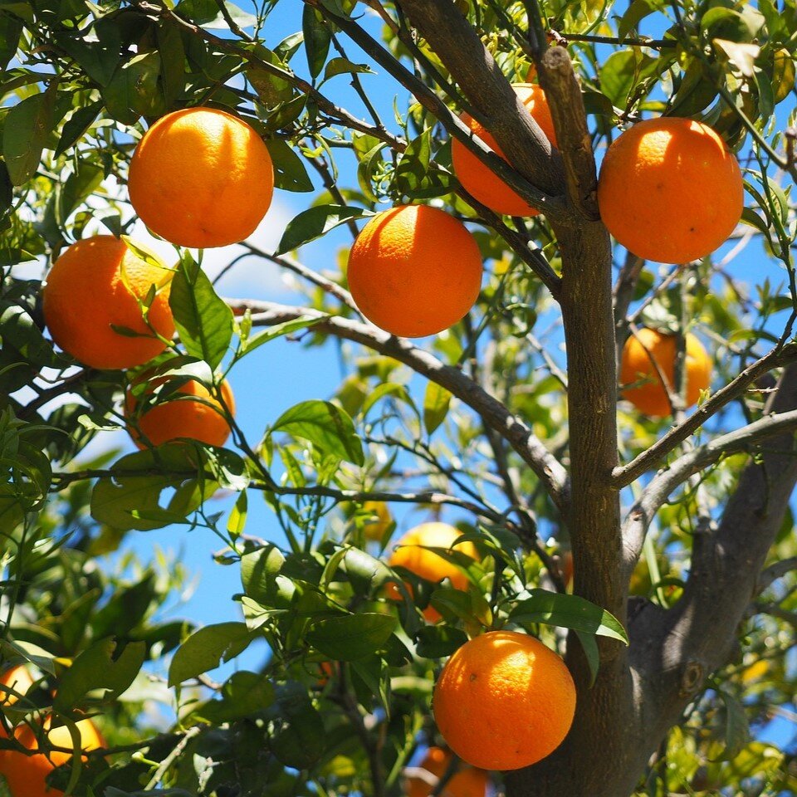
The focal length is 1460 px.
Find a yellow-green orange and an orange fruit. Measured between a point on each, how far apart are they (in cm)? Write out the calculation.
Yellow-green orange: pixel (201, 178), depth ≈ 71.6 cm
Orange fruit: pixel (671, 189), depth ≈ 67.9 cm
Difference across the image ≈ 22.4 cm
Depth difference = 71.6 - 67.9 = 3.7 cm
Straight-line distance = sqrt(difference across the image^2 + depth difference^2) = sqrt(22.4^2 + 3.7^2) = 22.7 cm
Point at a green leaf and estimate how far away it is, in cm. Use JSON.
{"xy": [148, 488], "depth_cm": 87.7}
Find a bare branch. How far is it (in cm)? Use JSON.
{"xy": [571, 129], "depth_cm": 66.8}
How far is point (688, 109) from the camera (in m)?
0.726
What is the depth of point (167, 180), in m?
0.717
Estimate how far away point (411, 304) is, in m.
0.761
